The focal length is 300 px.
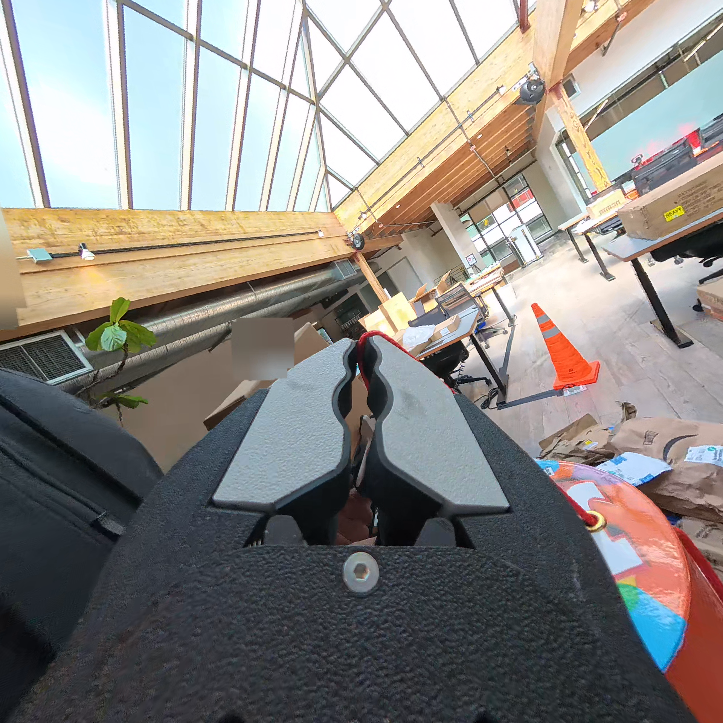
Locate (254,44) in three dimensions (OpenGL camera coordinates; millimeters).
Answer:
(-1431, 4242, -4065)

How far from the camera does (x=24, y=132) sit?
2820mm

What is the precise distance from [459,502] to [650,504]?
0.354 feet

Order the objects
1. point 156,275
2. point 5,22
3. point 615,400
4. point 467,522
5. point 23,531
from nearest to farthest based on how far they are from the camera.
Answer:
point 467,522, point 23,531, point 615,400, point 5,22, point 156,275

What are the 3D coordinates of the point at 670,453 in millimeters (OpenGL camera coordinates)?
(1259, -373, -1234)

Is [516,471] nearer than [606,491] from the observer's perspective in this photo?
Yes

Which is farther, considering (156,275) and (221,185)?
(221,185)

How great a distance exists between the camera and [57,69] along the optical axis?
111.56 inches

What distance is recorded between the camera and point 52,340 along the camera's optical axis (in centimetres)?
291.5

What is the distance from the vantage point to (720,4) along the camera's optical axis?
14.972ft

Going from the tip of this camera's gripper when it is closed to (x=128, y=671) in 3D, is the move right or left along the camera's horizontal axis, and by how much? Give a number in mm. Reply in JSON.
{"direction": "left", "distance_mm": 30}

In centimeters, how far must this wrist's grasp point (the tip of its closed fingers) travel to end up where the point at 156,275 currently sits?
448.7

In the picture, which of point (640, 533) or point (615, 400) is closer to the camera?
point (640, 533)

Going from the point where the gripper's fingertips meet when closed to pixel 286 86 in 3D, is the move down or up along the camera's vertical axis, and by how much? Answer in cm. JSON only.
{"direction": "up", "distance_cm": 439.6}

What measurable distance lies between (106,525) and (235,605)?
0.315 meters

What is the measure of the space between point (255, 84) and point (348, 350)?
6.234m

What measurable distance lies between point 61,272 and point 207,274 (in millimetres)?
1529

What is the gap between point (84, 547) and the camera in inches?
9.62

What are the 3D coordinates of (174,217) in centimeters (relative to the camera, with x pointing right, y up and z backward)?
(-261.7, 202.0, -425.5)

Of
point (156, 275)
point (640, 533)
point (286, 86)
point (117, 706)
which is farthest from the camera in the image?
point (286, 86)

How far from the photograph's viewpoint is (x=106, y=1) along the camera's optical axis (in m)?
2.883

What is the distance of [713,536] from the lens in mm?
1021

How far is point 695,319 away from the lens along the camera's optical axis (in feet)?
7.377

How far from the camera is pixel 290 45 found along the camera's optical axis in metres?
4.588

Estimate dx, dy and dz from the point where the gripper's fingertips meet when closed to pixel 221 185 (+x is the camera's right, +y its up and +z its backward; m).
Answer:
(-2.293, 2.870, -4.817)

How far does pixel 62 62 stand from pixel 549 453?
5241 mm

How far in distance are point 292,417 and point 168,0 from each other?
17.647 feet
